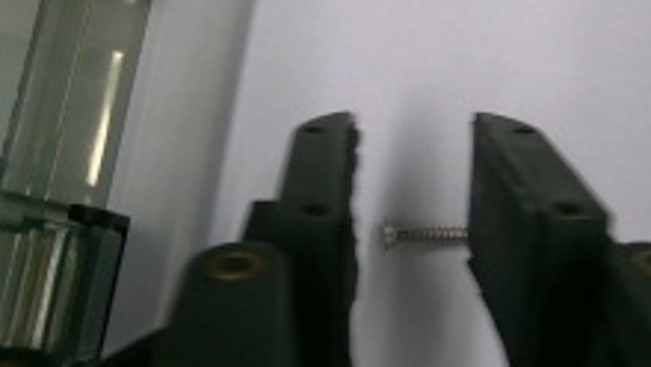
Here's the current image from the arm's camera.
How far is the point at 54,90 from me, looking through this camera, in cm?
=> 9.5 cm
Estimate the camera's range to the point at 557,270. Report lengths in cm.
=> 7.4 cm
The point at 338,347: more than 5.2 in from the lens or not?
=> No
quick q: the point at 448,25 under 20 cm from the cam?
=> Yes
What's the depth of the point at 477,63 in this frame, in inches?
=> 5.0 in
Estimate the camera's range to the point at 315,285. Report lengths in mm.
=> 75 mm
